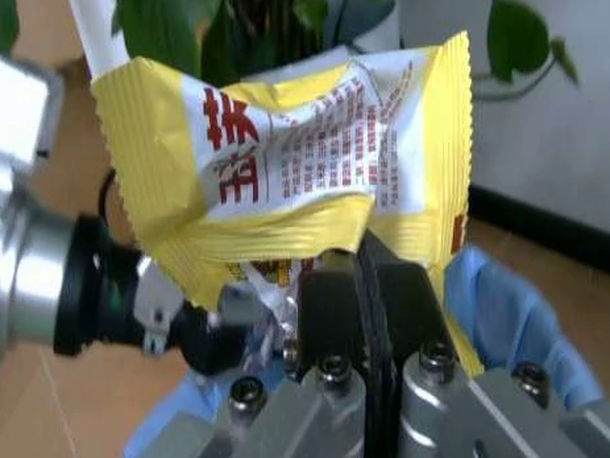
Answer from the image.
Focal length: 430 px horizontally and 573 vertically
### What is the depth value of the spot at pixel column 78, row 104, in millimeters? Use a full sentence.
The depth of the spot at pixel column 78, row 104 is 1029 mm.

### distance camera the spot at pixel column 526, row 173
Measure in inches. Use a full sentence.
Along the camera's viewing axis, the spot at pixel column 526, row 173 is 32.8 in out.

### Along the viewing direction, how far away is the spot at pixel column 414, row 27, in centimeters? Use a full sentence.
From the lens, the spot at pixel column 414, row 27 is about 91.9 cm away.

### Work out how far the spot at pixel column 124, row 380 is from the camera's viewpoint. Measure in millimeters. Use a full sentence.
The distance between the lens and the spot at pixel column 124, row 380 is 866 mm.

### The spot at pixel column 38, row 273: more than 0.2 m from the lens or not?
yes

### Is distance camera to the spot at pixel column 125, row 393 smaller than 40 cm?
no

